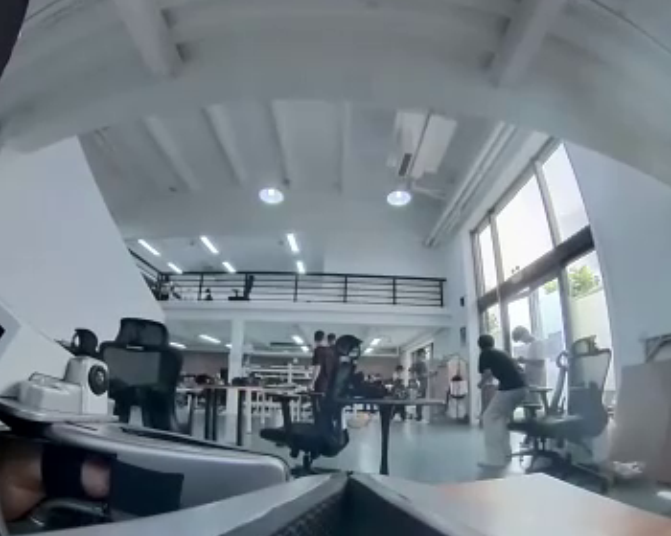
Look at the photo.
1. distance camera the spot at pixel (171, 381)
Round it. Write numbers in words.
five feet
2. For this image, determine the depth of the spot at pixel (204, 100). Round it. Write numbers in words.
five feet
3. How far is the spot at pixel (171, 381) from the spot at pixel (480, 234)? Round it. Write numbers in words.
twenty-one feet
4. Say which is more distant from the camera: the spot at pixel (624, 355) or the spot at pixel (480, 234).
the spot at pixel (480, 234)
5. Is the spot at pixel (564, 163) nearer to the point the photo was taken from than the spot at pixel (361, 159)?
yep
